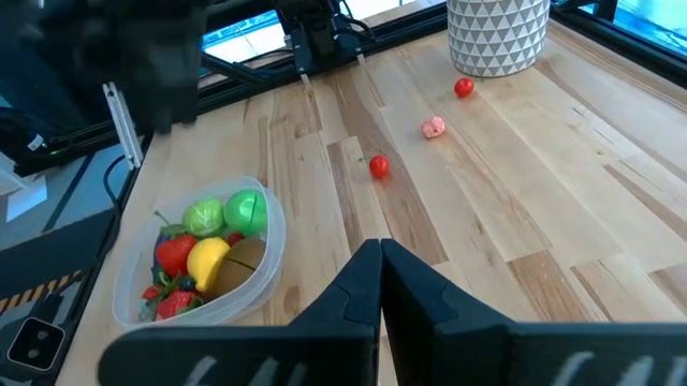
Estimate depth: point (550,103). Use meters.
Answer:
0.438m
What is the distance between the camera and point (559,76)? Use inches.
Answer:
18.5in
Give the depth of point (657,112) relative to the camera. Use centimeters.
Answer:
38.3cm
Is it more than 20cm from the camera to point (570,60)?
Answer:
Yes
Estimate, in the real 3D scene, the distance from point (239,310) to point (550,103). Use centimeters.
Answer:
43.1cm
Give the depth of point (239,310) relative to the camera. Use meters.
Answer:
0.300m
